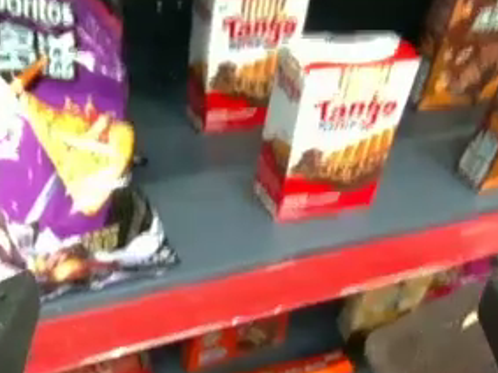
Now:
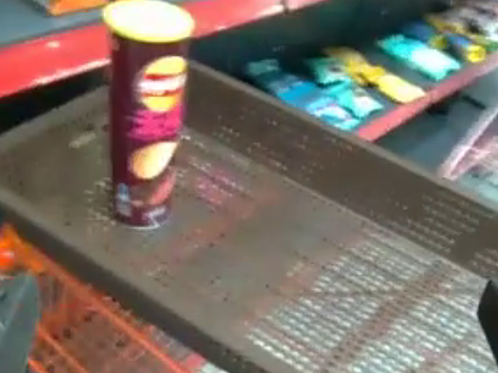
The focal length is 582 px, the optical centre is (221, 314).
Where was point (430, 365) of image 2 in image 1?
out of view
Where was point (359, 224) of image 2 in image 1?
out of view
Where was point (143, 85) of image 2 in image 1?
out of view
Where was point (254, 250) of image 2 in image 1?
out of view
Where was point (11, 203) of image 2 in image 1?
out of view
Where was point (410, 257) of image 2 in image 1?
out of view
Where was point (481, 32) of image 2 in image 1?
out of view
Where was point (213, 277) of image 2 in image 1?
out of view
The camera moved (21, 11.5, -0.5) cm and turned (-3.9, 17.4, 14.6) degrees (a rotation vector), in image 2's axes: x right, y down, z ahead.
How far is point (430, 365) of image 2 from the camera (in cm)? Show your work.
Same point in image 1: out of view, so can't triangulate
Depth by eye ≈ 57.1 cm
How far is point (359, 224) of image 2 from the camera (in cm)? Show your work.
Same point in image 1: out of view, so can't triangulate
Depth by eye ≈ 68.3 cm
